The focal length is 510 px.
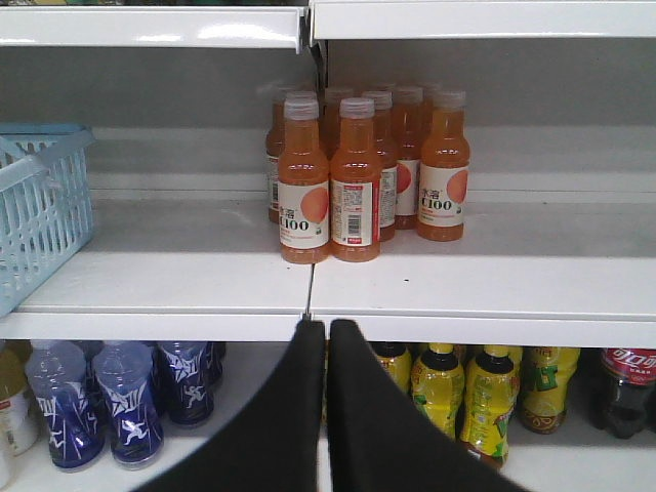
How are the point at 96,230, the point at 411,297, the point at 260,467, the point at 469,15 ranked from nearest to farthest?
the point at 260,467 < the point at 469,15 < the point at 411,297 < the point at 96,230

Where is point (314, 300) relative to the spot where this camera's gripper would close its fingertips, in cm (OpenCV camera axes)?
(-1.4, 4.8, 44.1)

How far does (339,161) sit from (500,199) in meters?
0.358

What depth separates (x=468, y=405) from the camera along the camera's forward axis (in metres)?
0.673

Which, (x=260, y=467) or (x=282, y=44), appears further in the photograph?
(x=282, y=44)

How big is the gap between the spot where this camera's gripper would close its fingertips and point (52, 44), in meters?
0.430

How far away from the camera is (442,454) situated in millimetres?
67

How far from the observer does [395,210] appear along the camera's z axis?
0.709 meters

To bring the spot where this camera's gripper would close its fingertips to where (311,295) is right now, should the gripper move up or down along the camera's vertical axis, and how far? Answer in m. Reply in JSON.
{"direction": "down", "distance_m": 0.043}

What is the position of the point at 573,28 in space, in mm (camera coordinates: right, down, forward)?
(199, -164, 412)

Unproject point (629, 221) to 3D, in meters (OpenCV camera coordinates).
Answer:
(0.449, -0.013, 0.758)

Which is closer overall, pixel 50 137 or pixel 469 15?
pixel 469 15

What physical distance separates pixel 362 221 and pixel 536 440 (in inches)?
17.31

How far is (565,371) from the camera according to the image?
0.721 m

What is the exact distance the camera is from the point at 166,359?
729mm

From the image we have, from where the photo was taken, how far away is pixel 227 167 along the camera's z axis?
838 millimetres

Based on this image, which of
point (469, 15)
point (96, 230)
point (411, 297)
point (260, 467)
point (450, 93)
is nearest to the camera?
point (260, 467)

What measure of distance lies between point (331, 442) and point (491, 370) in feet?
1.943

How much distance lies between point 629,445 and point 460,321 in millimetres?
430

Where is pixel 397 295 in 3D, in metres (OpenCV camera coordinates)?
(0.078, 0.073, 0.568)

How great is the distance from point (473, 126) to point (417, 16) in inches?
16.52

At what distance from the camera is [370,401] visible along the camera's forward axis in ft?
0.267

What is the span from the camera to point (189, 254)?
667 millimetres

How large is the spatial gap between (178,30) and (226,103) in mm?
378

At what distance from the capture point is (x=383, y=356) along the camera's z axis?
26.56 inches

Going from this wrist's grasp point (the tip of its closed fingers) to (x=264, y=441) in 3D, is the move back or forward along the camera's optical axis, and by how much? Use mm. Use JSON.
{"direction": "back", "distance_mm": 51}

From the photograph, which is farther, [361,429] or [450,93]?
[450,93]
